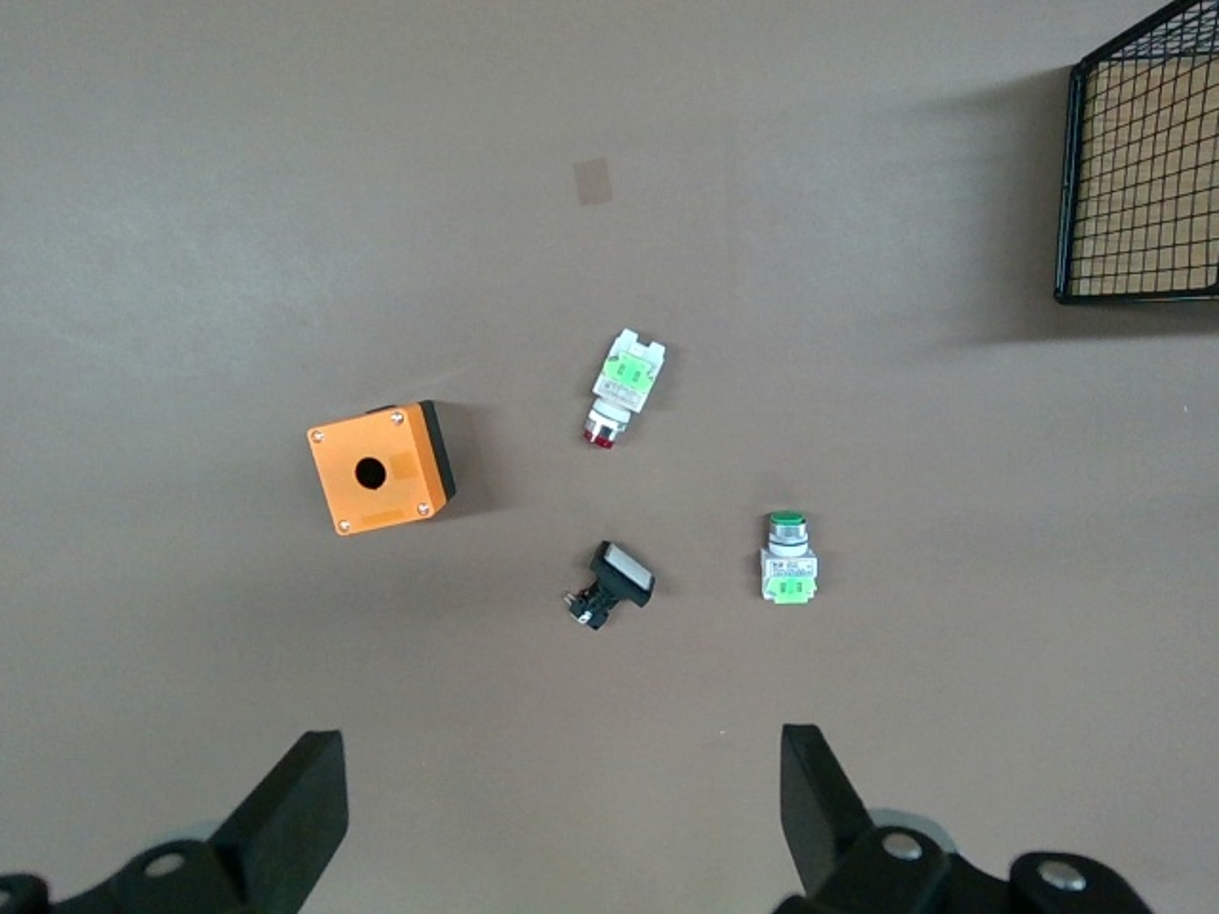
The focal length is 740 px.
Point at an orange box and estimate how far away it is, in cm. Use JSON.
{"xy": [383, 461], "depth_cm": 49.6}
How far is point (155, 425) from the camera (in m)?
0.562
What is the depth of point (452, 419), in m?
0.553
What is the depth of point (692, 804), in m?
0.607
